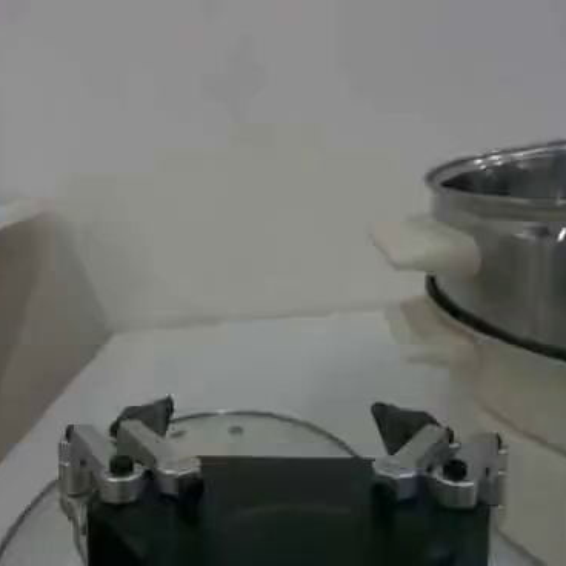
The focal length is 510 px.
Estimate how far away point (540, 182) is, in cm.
40.5
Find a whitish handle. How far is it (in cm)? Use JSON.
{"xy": [422, 245], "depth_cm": 27.6}
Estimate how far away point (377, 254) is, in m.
0.687
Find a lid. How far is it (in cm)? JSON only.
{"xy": [229, 432], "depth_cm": 47.3}
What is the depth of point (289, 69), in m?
0.632
